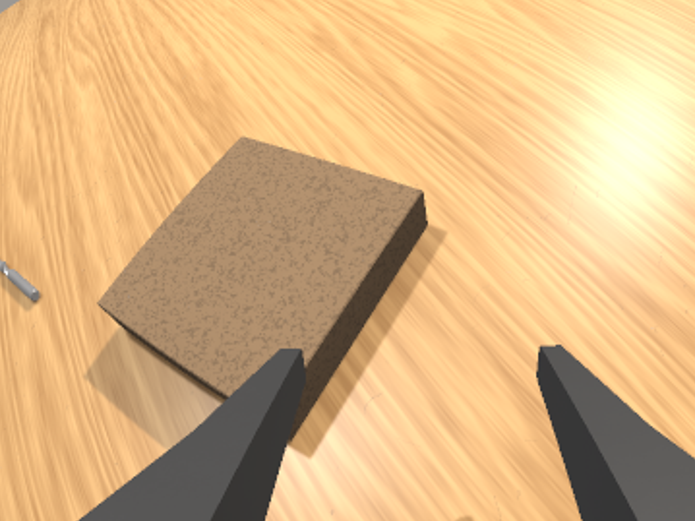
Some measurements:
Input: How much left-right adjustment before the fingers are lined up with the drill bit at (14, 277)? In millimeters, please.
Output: left: 313 mm
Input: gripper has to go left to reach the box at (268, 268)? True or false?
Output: true
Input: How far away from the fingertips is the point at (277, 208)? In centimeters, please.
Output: 17.5 cm
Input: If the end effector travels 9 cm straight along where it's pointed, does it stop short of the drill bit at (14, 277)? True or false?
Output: true
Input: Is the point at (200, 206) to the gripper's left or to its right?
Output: left
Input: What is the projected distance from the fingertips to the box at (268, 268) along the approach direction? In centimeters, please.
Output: 12.1 cm
